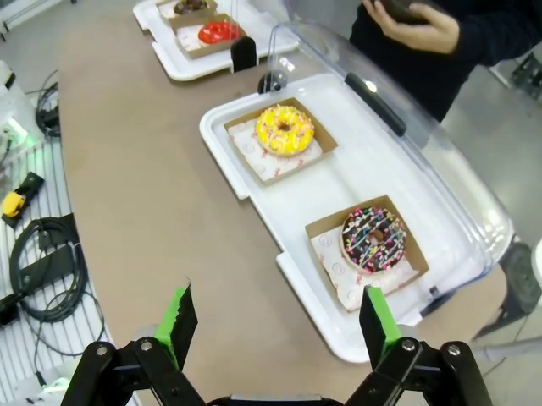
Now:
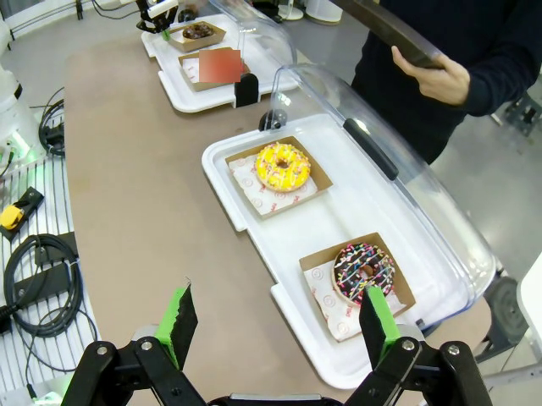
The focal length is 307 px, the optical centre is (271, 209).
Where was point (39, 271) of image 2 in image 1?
[43, 255]
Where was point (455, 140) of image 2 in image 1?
[462, 102]
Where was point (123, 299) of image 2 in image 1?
[125, 277]
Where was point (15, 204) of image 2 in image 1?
[16, 190]
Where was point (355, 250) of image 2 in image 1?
[363, 214]
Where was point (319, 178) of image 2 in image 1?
[324, 139]
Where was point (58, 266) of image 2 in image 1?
[62, 249]
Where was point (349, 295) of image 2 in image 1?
[359, 262]
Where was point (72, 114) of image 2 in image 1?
[67, 95]
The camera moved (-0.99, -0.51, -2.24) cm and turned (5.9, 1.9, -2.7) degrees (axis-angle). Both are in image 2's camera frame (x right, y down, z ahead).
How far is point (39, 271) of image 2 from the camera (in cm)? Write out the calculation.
Same point in image 1: (43, 255)
Lens distortion: too large to triangulate
Depth by eye ≈ 52.2 cm
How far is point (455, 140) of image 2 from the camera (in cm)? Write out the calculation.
Same point in image 1: (462, 102)
Lens distortion: too large to triangulate
Depth by eye ≈ 214.3 cm
